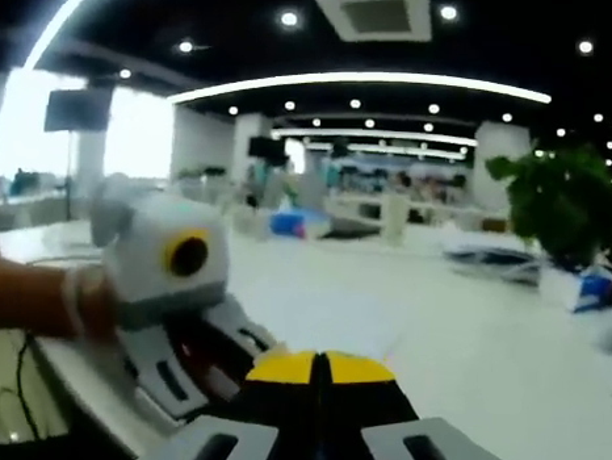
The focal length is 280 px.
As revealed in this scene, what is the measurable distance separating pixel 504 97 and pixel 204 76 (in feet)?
17.89

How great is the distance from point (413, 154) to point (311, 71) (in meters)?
2.51

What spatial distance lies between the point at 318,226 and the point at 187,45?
150.54 inches

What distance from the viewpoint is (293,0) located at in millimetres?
2198

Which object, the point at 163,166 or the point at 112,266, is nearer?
the point at 112,266

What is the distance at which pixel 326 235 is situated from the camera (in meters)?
0.75

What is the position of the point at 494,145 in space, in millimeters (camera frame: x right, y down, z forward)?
(3621, -1631, 4320)

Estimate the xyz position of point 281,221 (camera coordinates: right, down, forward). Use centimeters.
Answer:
(-6.3, -2.2, 72.7)

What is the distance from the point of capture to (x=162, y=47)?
3072 mm

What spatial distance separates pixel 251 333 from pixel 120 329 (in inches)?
3.23

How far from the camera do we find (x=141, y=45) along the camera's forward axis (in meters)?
2.86

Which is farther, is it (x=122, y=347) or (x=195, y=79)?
(x=195, y=79)

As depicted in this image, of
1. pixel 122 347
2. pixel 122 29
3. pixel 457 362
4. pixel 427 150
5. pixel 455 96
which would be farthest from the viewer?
pixel 427 150

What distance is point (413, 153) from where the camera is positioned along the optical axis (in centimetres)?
505.7

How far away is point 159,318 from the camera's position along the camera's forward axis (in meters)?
0.14

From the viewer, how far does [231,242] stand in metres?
0.63

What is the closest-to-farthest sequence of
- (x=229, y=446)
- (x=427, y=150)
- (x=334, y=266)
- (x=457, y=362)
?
1. (x=229, y=446)
2. (x=457, y=362)
3. (x=334, y=266)
4. (x=427, y=150)

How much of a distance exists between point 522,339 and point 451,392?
140 millimetres

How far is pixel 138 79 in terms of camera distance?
3837mm

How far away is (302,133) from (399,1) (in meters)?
3.83

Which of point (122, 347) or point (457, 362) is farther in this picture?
point (457, 362)

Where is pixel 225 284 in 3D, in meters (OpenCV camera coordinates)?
(-0.051, 0.035, 0.170)

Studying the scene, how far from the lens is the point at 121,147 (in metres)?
3.84
